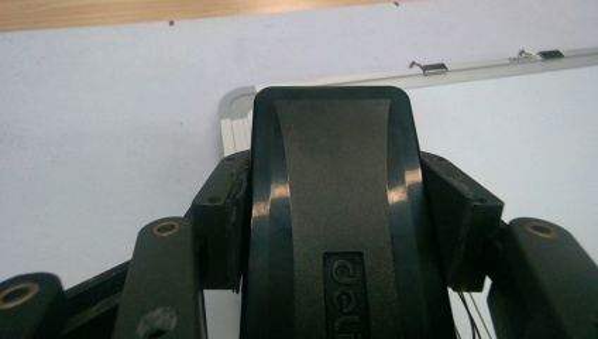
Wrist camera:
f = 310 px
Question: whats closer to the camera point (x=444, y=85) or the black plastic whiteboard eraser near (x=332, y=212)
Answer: The black plastic whiteboard eraser near (x=332, y=212), by the look of it.

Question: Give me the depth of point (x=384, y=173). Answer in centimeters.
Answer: Somewhere near 8.0 cm.

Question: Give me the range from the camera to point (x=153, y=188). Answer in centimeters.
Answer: 16.9 cm or so.

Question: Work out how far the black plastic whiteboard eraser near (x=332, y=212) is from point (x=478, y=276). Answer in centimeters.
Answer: roughly 3.7 cm

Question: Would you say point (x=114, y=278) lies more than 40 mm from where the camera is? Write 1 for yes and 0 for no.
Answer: 1

